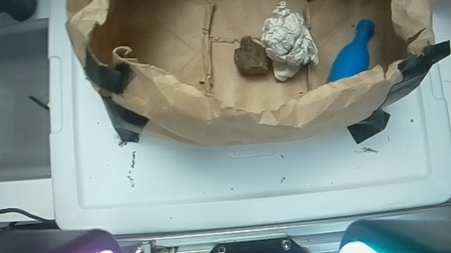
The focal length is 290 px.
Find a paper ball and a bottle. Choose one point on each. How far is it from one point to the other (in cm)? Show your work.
Paper ball: at (289, 41), depth ≈ 25.4 cm
Bottle: at (353, 54), depth ≈ 27.2 cm
Difference across the image ≈ 6.6 cm
Depth difference = 27.2 - 25.4 = 1.8 cm
Straight-line distance = √(difference across the image² + depth difference²) = √(6.6² + 1.8²) = 6.8 cm
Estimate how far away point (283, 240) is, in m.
0.26
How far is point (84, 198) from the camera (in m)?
0.29
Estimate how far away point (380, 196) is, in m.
0.28
